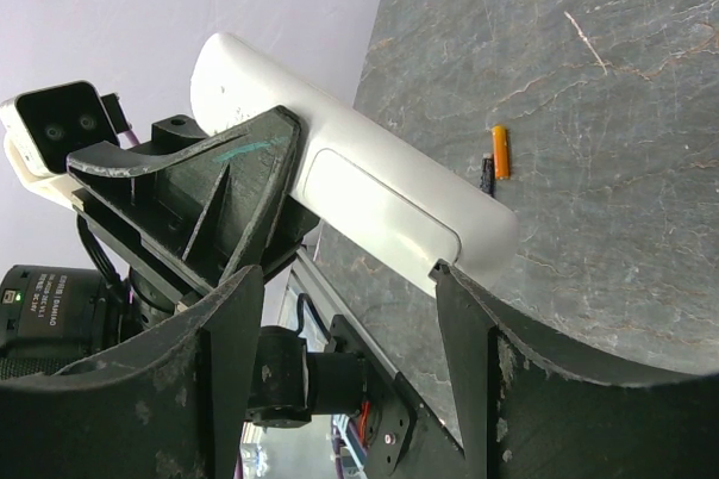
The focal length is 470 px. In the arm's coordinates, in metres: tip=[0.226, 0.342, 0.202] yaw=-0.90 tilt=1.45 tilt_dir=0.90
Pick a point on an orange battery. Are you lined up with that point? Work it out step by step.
Orange battery: pixel (498, 132)
Going straight down, the gripper lands at: (690, 325)
Offset right in the picture ≈ -0.090 m
Offset up in the picture ≈ 0.168 m
Picture right, in the arm's axes = (cos(yaw), sin(yaw)) = (cos(-0.90), sin(-0.90)) = (0.622, -0.783)
Picture up, in the arm's axes = (-sin(yaw), cos(yaw)) = (0.783, 0.622)
Move = offset right · picture right + offset up · picture up = -0.090 · (0.622, -0.783) + 0.168 · (0.783, 0.622) = (0.076, 0.175) m
Goal = tip + move = (0.226, 0.342) + (0.076, 0.175) = (0.302, 0.517) m
Distance to move = √(0.076² + 0.175²) = 0.191 m
Lined up (within 0.02 m)? 0.191 ≥ 0.02, so no
